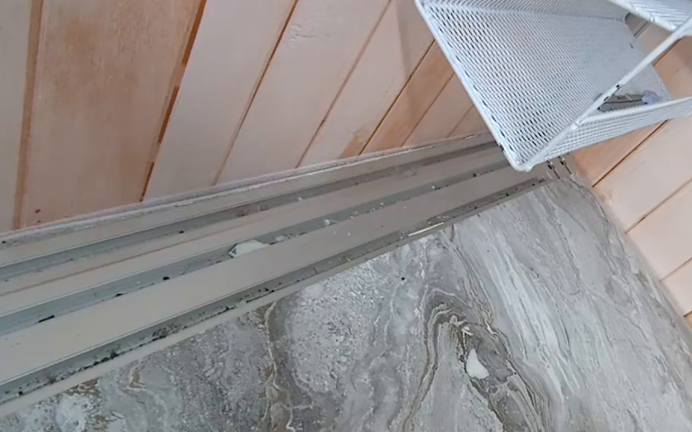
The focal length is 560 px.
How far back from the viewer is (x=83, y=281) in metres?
0.341

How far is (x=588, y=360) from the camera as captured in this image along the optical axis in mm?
440

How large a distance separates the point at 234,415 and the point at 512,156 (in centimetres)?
19.8

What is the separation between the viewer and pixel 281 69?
1.247 feet

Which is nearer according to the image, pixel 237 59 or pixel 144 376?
pixel 144 376

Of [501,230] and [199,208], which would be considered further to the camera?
[501,230]

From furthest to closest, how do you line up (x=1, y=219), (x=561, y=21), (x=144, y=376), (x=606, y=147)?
(x=606, y=147) → (x=561, y=21) → (x=1, y=219) → (x=144, y=376)

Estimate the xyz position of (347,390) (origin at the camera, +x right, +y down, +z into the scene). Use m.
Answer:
(0.003, 0.098, 0.342)

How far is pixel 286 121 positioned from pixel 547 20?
0.704 feet

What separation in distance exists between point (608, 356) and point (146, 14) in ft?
1.336

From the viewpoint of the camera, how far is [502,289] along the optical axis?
44.5 centimetres

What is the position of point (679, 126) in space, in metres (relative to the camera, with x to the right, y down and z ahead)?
(0.357, -0.094, 0.537)

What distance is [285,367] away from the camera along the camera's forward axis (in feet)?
1.104

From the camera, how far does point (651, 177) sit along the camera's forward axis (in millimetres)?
569

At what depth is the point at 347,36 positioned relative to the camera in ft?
1.251

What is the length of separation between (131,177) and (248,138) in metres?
0.074

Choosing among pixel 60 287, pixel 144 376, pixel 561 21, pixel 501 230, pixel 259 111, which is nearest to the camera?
pixel 144 376

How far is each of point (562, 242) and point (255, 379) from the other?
1.075ft

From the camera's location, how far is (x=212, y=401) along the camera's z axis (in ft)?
1.022

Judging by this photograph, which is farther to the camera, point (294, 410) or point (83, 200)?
point (83, 200)

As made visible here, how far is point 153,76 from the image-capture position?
13.14 inches

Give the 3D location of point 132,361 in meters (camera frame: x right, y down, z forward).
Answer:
(-0.098, 0.068, 0.311)
